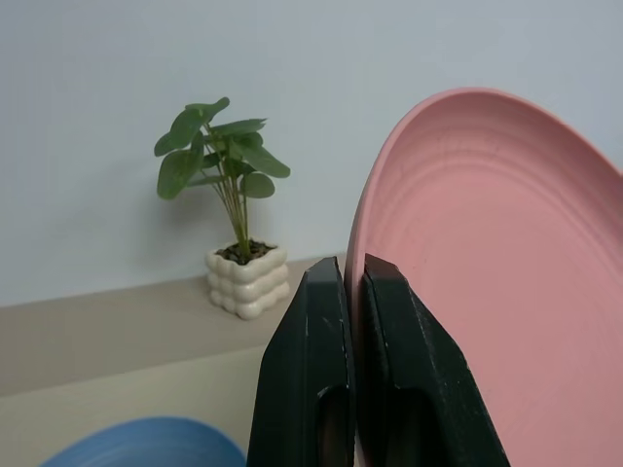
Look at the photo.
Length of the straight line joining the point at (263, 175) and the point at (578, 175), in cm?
Approx. 36.7 cm.
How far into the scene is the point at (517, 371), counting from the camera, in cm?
Approx. 13.4 cm.
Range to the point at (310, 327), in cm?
Approx. 6.8 cm.
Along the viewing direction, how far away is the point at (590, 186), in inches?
Approx. 7.3 in.
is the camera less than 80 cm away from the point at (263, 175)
Yes.
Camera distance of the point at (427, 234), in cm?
Approx. 14.0 cm.
